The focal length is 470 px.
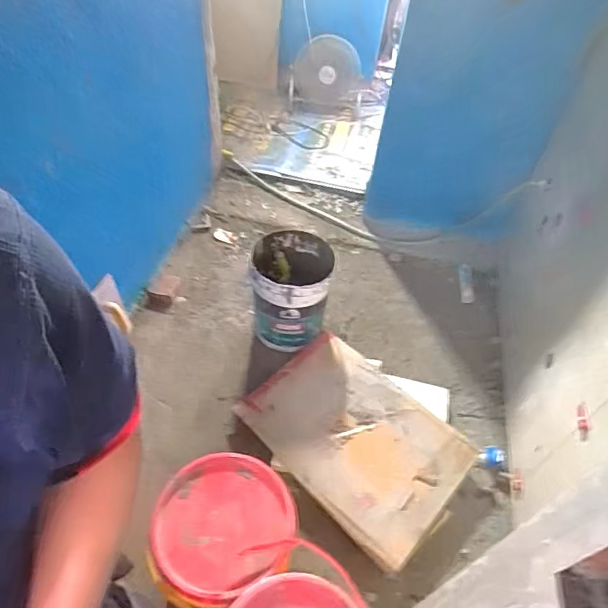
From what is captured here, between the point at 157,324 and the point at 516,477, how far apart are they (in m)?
1.351

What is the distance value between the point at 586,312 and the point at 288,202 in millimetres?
1417

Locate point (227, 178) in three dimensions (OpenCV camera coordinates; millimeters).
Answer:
(-374, -613, 2308)

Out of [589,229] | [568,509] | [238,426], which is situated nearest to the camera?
[568,509]

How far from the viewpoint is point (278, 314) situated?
5.360ft

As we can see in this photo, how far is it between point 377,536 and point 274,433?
42.5 cm

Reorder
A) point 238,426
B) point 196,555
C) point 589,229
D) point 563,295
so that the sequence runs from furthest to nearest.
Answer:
point 589,229
point 563,295
point 238,426
point 196,555

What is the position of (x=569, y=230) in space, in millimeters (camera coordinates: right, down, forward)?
(1099, -303, 1950)

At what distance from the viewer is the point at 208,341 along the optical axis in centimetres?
177.3

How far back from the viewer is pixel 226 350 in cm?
176.2

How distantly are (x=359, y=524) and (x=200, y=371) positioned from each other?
743 mm

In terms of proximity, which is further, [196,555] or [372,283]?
[372,283]

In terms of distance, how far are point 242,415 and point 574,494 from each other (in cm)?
112.4

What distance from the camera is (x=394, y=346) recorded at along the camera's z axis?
1.865 m

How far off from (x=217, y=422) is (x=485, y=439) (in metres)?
0.909

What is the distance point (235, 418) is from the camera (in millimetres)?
1553

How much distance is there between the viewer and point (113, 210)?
1.992 metres

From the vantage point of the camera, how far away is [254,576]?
3.213 ft

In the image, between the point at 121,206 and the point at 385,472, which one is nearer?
the point at 385,472

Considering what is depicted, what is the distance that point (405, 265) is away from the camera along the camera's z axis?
2.211 metres

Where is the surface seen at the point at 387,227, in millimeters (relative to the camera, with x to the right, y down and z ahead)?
(404, -374, 2288)

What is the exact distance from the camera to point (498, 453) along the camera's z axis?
1.540 metres
